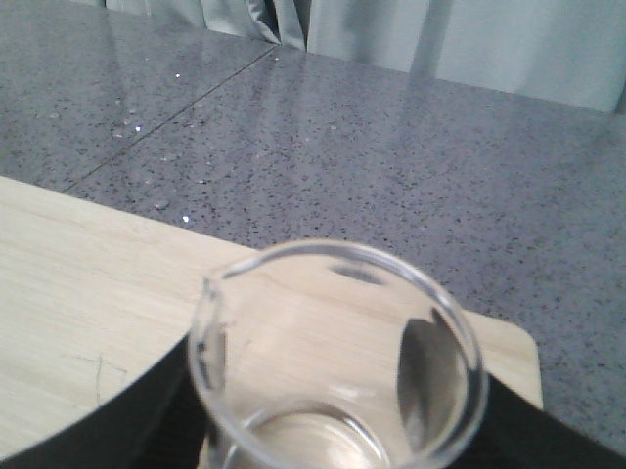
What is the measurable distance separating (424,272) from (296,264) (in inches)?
5.05

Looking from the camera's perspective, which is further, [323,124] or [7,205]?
[323,124]

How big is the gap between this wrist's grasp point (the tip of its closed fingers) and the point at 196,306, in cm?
5.8

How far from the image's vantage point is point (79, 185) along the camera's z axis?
24.2 cm

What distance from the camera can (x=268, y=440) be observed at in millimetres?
113

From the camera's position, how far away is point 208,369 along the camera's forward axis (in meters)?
0.098

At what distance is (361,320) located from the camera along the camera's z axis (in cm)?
11.9

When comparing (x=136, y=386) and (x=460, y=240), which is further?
(x=460, y=240)

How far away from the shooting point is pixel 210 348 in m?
0.100

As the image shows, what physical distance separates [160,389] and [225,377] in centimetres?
2.9

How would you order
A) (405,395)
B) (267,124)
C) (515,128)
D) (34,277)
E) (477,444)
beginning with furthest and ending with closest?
1. (515,128)
2. (267,124)
3. (34,277)
4. (405,395)
5. (477,444)

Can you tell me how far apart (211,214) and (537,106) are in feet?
1.056

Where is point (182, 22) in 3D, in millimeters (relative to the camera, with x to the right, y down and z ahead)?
(-139, -209, 500)

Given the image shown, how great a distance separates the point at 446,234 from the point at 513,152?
0.421 feet

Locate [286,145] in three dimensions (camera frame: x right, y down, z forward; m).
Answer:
(-0.020, -0.050, 0.304)

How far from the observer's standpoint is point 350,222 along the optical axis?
0.794 ft

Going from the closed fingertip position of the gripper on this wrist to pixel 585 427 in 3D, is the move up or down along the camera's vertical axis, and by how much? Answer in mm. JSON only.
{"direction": "down", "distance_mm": 35}

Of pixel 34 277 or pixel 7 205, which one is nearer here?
pixel 34 277

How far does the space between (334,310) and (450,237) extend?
0.463 feet

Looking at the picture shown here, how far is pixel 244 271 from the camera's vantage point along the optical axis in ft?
0.302

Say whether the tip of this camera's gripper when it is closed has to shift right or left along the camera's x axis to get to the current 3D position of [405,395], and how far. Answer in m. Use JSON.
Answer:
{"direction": "right", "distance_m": 0.020}

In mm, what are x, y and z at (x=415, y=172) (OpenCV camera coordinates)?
(60, -32, 295)

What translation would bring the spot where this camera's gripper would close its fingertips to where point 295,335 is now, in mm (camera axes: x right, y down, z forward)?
(-6, -4, 0)

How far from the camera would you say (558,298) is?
0.697 feet

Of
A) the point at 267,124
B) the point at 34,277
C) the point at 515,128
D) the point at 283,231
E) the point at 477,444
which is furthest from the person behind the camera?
the point at 515,128

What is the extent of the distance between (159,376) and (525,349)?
4.86 inches

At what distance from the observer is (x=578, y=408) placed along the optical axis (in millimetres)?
165
